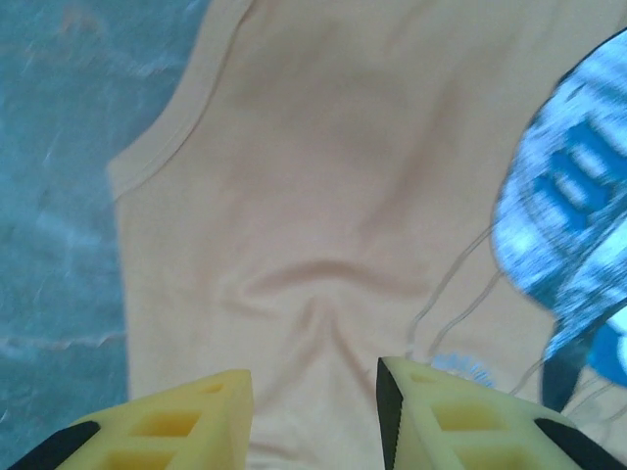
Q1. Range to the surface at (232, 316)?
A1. 16.9 centimeters

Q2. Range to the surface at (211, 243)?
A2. 16.3 centimeters

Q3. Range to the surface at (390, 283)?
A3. 16.2 centimeters

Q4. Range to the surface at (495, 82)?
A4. 14.4 centimeters

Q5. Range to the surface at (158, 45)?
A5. 14.9 centimeters

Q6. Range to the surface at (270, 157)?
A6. 15.5 centimeters

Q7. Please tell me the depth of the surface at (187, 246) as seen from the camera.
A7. 16.4 centimeters

